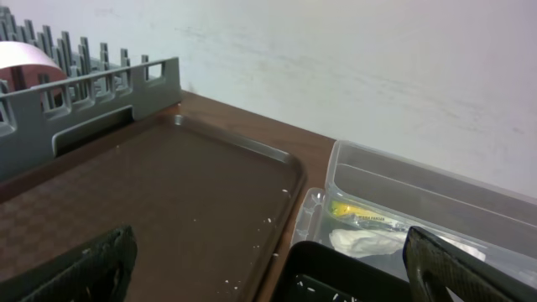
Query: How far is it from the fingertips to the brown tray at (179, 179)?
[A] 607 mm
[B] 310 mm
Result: [B] 310 mm
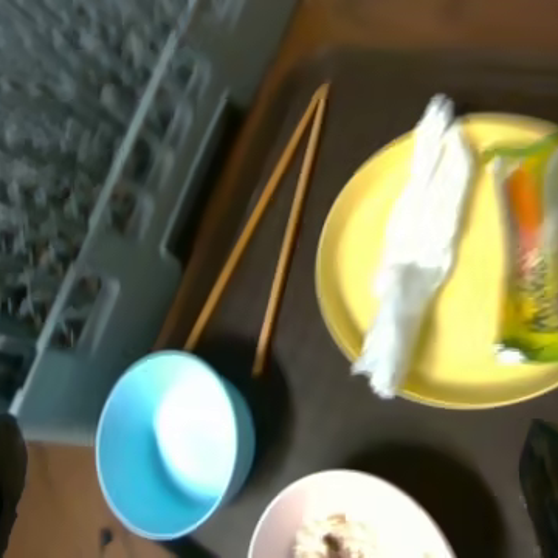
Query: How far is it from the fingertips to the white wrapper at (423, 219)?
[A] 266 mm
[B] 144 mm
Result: [A] 266 mm
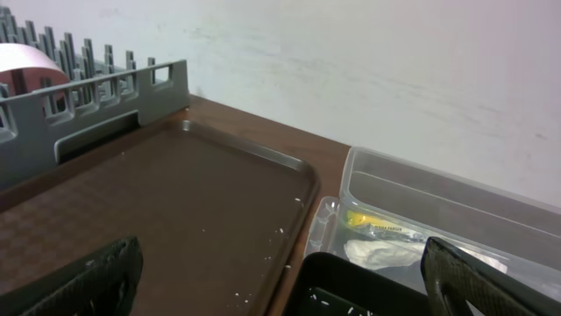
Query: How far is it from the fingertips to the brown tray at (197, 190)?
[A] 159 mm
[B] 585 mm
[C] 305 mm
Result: [C] 305 mm
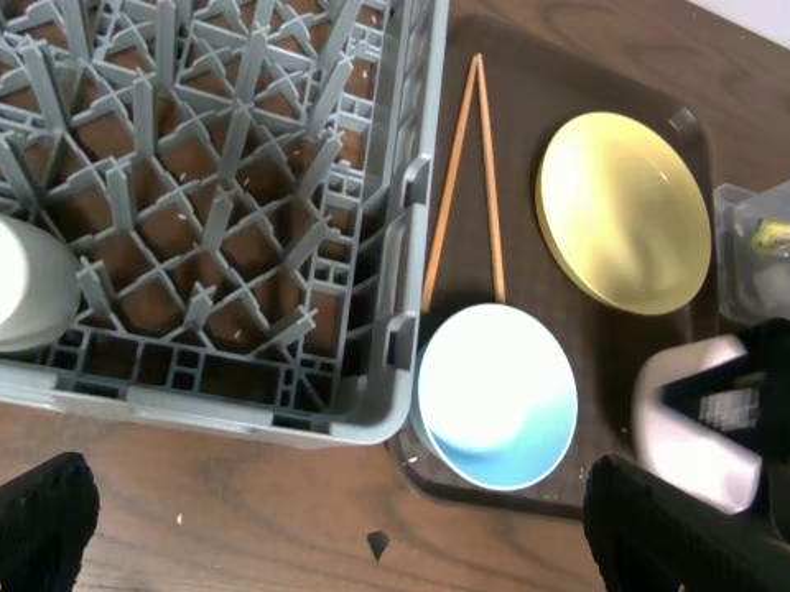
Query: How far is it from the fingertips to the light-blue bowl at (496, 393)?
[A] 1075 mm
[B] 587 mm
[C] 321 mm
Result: [C] 321 mm
